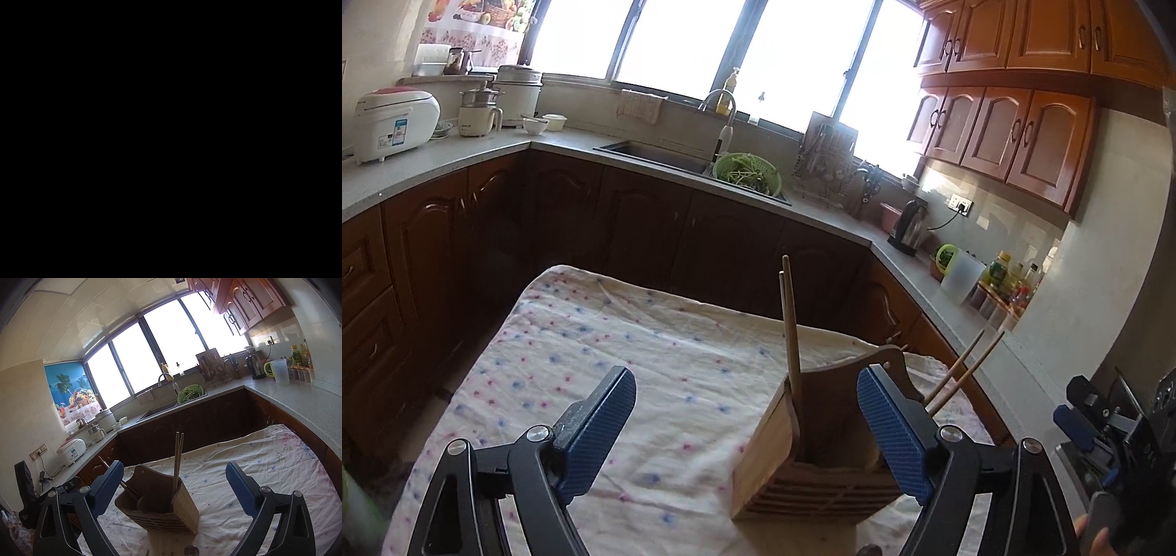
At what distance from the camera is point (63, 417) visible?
4.522 feet

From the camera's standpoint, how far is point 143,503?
0.704ft

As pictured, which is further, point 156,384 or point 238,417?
point 156,384

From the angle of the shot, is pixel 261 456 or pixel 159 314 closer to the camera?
pixel 261 456

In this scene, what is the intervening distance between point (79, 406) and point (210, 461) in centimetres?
211.1

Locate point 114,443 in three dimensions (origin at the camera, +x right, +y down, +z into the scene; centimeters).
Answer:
(-66.7, 20.7, 136.7)

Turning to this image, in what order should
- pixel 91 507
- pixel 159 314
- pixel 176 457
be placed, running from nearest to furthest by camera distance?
pixel 91 507
pixel 176 457
pixel 159 314

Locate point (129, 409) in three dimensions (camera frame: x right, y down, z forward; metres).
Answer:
(-0.685, -0.233, 1.945)

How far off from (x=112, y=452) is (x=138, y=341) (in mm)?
1633

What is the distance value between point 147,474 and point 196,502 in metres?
0.172

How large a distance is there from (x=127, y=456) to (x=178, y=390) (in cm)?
100.0

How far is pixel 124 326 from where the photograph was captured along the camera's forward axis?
1556 mm

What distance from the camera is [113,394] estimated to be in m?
2.120

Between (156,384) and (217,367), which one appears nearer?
(217,367)

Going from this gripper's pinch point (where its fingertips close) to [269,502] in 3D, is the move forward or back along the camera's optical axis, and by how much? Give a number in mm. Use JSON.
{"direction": "back", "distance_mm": 79}

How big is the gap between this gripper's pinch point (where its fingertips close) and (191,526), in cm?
19.2

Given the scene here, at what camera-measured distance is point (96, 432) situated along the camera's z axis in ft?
4.567

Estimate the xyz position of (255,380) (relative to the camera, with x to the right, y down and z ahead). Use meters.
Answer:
(0.738, -0.405, 0.976)

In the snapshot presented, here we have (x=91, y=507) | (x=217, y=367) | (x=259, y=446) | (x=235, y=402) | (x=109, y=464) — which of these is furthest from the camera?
(x=217, y=367)

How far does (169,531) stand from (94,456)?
3.682ft

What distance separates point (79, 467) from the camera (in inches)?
34.06

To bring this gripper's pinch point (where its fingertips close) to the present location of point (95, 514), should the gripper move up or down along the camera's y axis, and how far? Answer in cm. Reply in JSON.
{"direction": "down", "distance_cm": 1.9}

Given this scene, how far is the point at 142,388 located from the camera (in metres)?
1.986

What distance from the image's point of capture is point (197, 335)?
1494mm

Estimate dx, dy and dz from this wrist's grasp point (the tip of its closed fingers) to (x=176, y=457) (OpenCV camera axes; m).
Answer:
(0.003, 0.015, 0.078)

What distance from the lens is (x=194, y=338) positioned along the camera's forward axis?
1.527m

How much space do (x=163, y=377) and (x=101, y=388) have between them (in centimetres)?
128.3
